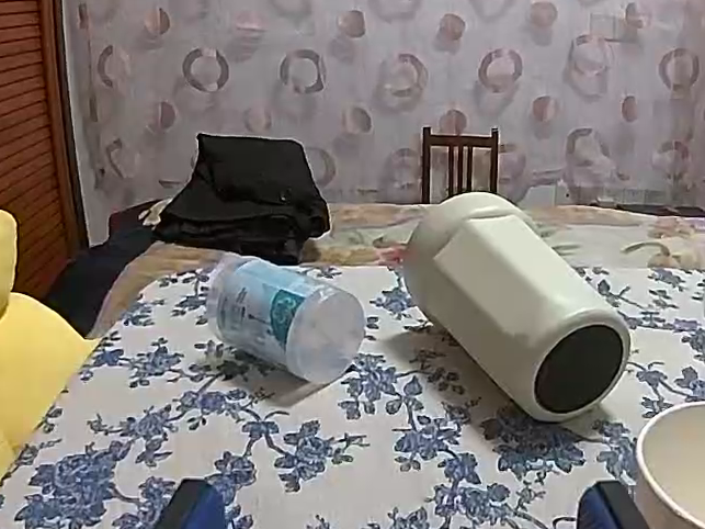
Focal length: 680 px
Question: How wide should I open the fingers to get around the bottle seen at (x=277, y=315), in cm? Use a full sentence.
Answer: From the image, the width of the bottle seen at (x=277, y=315) is estimated at 5.3 cm.

